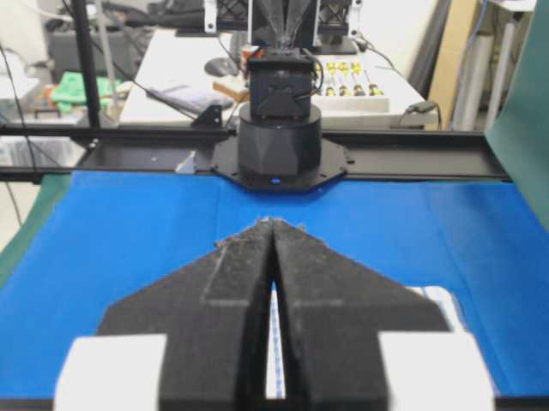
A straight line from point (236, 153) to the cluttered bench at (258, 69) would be 19.3 cm long.
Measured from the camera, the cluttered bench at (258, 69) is 70.3 cm away.
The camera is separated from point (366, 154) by 91.3 cm.
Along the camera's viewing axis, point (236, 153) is 87.1 cm out.
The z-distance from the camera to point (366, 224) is 71.9 cm.
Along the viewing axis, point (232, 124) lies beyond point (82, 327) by 47.0 cm.
